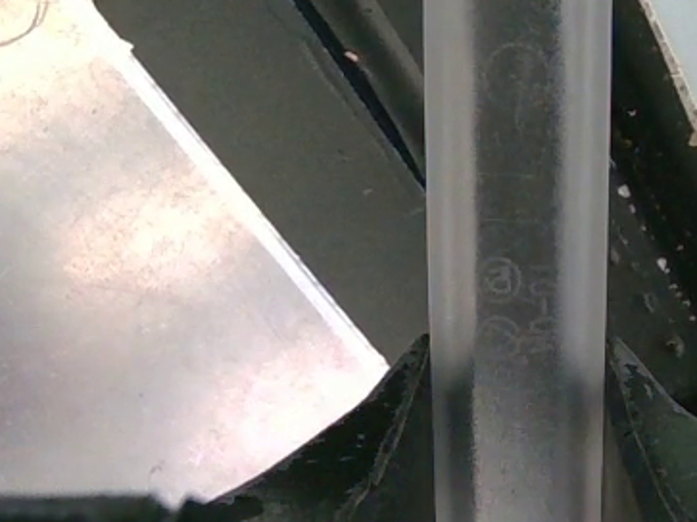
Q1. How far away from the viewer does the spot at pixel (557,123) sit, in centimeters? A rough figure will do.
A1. Approx. 11 cm.

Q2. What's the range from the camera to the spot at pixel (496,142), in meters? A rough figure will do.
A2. Approx. 0.11 m.

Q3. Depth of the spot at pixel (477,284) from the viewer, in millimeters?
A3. Approx. 113 mm.

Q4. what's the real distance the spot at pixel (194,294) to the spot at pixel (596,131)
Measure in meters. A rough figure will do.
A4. Approx. 0.25 m.

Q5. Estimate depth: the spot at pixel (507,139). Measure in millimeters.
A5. Approx. 107 mm.

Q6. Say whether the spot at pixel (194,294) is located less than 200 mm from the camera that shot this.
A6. Nope.

